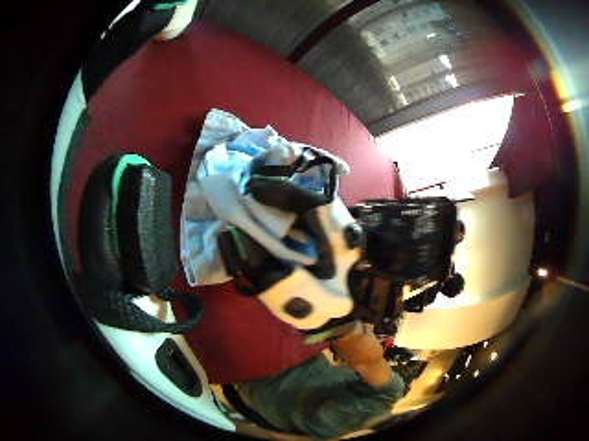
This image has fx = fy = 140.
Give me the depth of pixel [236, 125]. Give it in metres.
0.217 m
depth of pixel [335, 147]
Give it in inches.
14.6 in
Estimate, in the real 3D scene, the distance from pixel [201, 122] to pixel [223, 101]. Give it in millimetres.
61 mm
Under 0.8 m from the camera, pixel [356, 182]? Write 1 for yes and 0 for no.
1
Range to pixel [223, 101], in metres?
0.211 m
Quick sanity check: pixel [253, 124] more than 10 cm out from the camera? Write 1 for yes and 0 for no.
1
